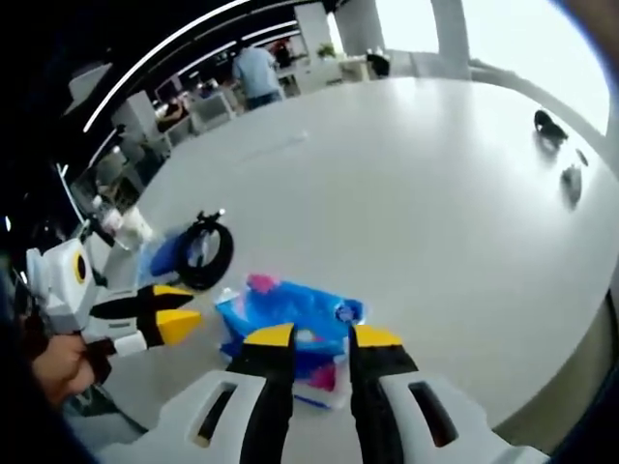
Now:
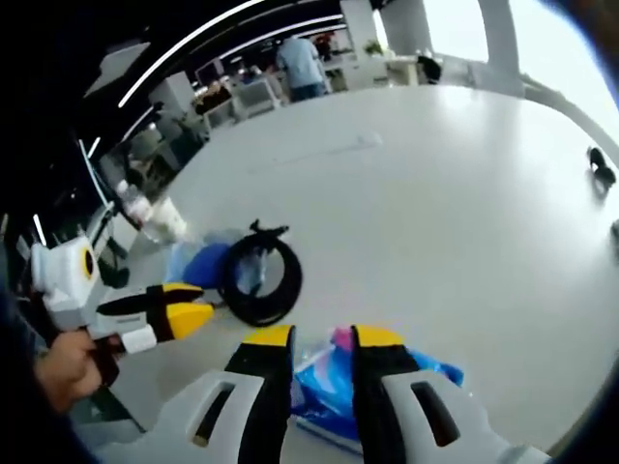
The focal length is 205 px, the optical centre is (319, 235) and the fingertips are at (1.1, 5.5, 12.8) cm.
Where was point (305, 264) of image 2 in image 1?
[237, 240]
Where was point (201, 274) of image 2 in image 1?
[163, 262]
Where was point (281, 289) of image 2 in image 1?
[218, 259]
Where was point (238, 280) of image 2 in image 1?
[189, 259]
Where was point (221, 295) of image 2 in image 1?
[177, 273]
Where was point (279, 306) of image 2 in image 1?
[213, 275]
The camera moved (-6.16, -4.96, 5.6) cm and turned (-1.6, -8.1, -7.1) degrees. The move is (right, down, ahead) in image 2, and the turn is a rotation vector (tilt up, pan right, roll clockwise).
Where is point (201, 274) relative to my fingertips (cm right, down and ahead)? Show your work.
Match in image 1: (163, 262)
Lens distortion: too large to triangulate
Estimated depth ≈ 26.2 cm
Right of the camera ≈ -17.3 cm
Down from the camera ≈ 5.7 cm
From the fingertips = (right, down, depth) - fingertips = (-17.3, 5.7, 26.2) - (1.1, 5.5, 12.8) = (-18.4, 0.2, 13.4) cm
Between the fingers? no
